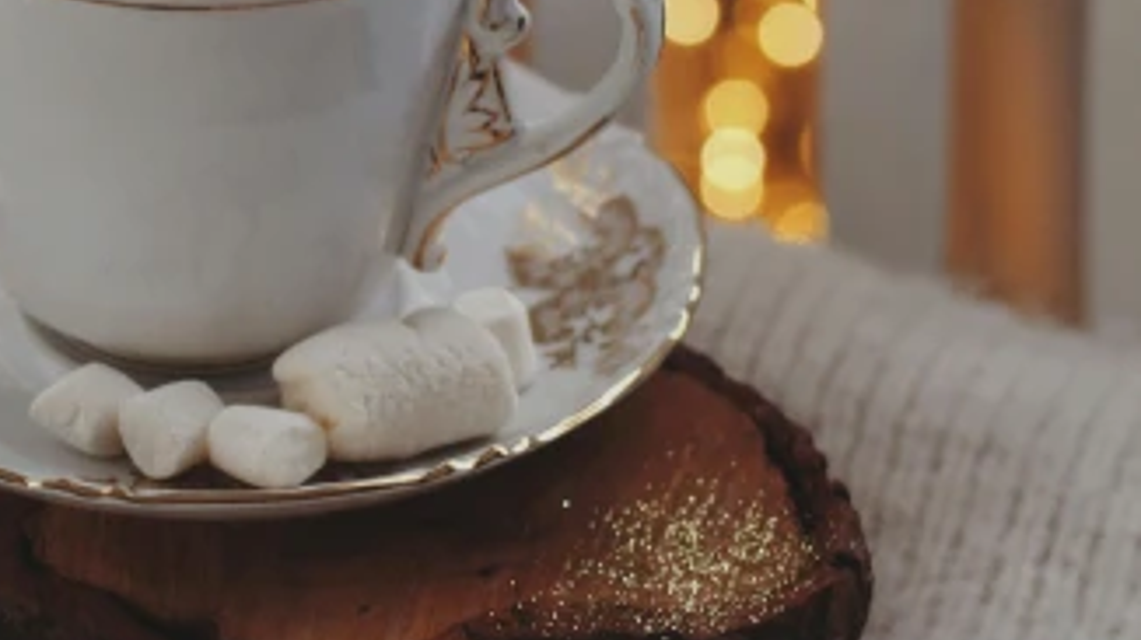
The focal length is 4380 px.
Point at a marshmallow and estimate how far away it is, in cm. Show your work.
Position in the image: (400, 386)
Opposite edges: (281, 389), (512, 382)
Size in the image = √((512 - 281)² + (389 - 382)²) = 231 px
Actual size ≈ 3.5 cm
Distance = focal length × actual size / size in the image = 4380 × 3.5 / 231 = 66.4 cm
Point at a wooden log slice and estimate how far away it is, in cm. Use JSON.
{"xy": [449, 624], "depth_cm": 63.8}
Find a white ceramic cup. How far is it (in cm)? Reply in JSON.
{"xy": [246, 82], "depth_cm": 64.1}
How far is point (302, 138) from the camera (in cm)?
65.1
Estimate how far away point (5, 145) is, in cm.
66.4
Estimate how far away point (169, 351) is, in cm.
67.8
